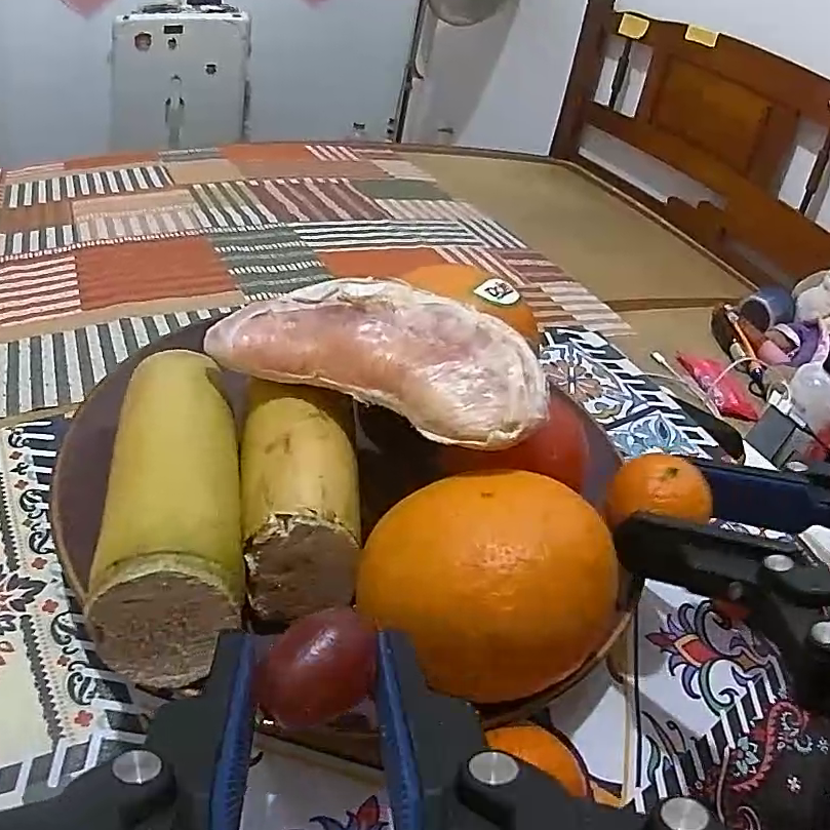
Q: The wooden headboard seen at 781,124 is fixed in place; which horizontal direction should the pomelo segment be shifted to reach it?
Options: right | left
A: right
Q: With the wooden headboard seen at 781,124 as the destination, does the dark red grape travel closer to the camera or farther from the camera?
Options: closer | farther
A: farther
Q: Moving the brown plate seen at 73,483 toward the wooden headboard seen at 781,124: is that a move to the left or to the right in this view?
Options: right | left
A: right
